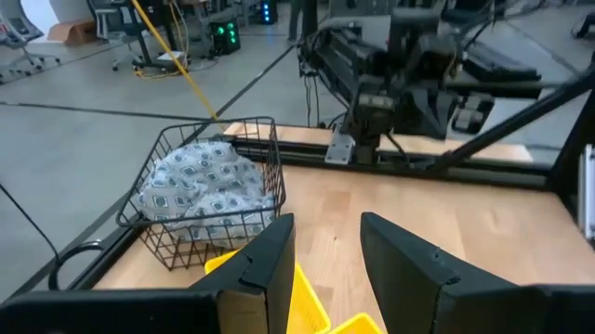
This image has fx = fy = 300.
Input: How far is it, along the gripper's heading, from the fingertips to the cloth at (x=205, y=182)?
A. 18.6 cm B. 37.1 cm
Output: B
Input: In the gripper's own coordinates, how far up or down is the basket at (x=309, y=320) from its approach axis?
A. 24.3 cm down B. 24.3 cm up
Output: A
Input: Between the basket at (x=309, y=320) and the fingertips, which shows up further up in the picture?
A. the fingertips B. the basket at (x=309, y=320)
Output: A
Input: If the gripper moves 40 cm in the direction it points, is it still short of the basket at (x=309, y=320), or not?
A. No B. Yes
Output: A
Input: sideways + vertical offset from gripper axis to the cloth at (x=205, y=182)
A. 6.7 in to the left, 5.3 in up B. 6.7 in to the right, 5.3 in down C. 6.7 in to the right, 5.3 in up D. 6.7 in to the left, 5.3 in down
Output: D
